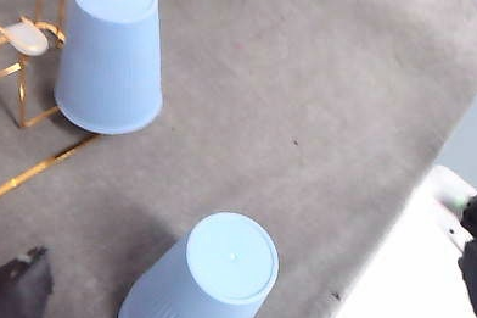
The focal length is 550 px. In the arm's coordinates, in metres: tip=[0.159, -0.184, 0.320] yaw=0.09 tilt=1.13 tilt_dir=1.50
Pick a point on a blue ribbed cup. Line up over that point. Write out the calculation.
Blue ribbed cup: pixel (189, 310)
Spot straight below the gripper: below the image
Gap right in the image ≈ 0.024 m
Gap up in the image ≈ 0.076 m
Image right, in the arm's axes = (cos(yaw), sin(yaw)) = (cos(0.09), sin(0.09)) = (0.996, 0.090)
Image up, in the arm's axes = (-sin(yaw), cos(yaw)) = (-0.090, 0.996)
Move = gap right * image right + gap up * image up = 0.024 * (0.996, 0.090) + 0.076 * (-0.090, 0.996) = (0.017, 0.078) m
Target = tip + move = (0.159, -0.184) + (0.017, 0.078) = (0.176, -0.106) m
Distance to move = sqrt(0.017^2 + 0.078^2) = 0.080 m
Lined up before the move (within 0.02 m)? 0.080 >= 0.02, so no
